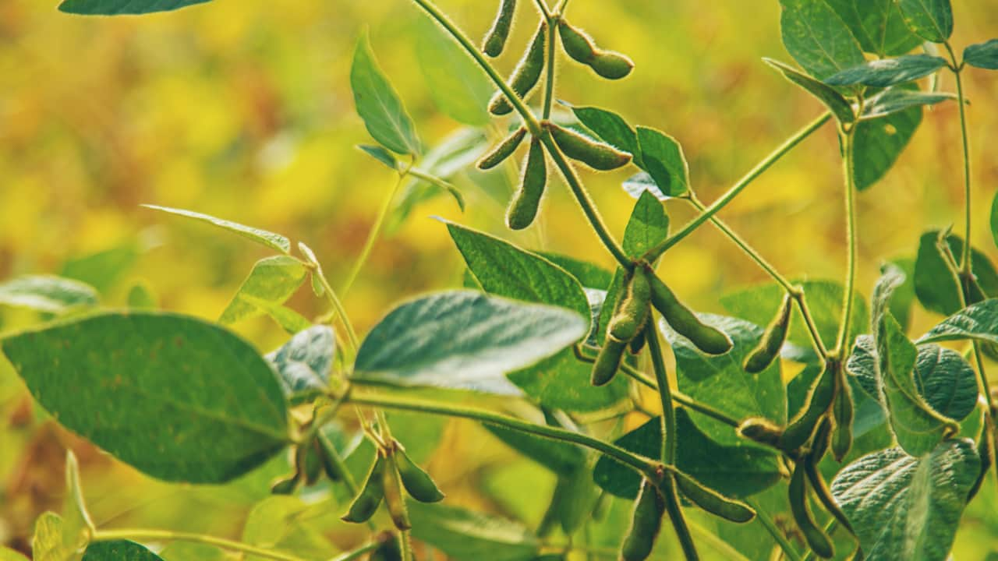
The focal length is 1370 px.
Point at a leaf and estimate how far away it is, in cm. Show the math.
Pixel: (464, 340)
Opposite edges: (359, 352), (586, 326)
Span in pixels = √((586 − 359)² + (352 − 326)²) = 228 px
Real span ≈ 7.8 cm
Distance = focal length × real span ÷ span in pixels = 1370 × 7.8 ÷ 228 = 46.9 cm
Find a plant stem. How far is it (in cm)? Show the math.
Pixel: (737, 187)
Opposite edges: (648, 261), (829, 113)
Span in pixels = √((829 − 648)² + (261 − 113)²) = 234 px
Real span ≈ 10.0 cm
Distance = focal length × real span ÷ span in pixels = 1370 × 10.0 ÷ 234 = 58.5 cm
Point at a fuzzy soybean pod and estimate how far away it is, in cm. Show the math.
Pixel: (524, 73)
Opposite edges: (499, 114), (547, 24)
Span in pixels = √((547 − 499)² + (114 − 24)²) = 102 px
Real span ≈ 4.4 cm
Distance = focal length × real span ÷ span in pixels = 1370 × 4.4 ÷ 102 = 59.1 cm
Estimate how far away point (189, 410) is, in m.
0.47
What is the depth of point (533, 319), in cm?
46.4
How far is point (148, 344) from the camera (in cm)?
45.8
